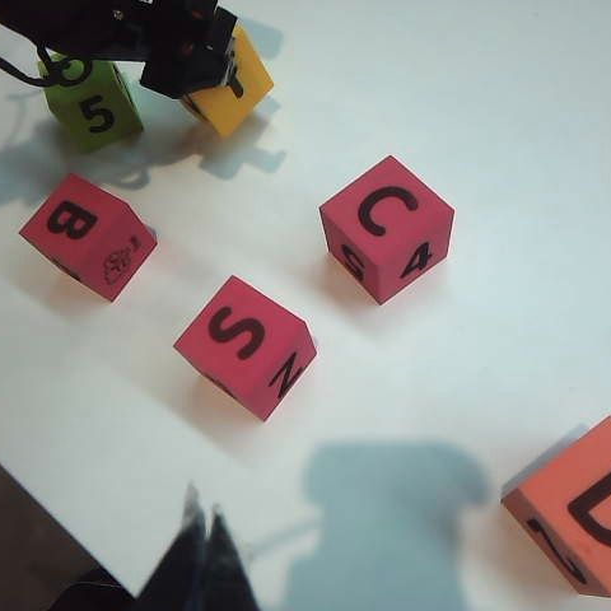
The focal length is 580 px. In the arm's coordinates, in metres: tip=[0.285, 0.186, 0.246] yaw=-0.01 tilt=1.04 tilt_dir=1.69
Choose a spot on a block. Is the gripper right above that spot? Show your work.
Block: pixel (588, 505)
Going straight down, the gripper lands at: (336, 580)
Offset right in the image ~ 0.108 m
Offset up in the image ~ 0.028 m
Image right, in the arm's axes = (cos(yaw), sin(yaw)) = (cos(-0.01), sin(-0.01)) = (1.000, -0.010)
Image up, in the arm's axes = (-sin(yaw), cos(yaw)) = (0.010, 1.000)
Move = offset right * image right + offset up * image up = 0.108 * (1.000, -0.010) + 0.028 * (0.010, 1.000) = (0.108, 0.027) m
New position = tip + move = (0.285, 0.186) + (0.108, 0.027) = (0.393, 0.213) m
Distance to move = sqrt(0.108**2 + 0.027**2) = 0.111 m
Lined up (within 0.02 m)? 0.111 >= 0.02, so no
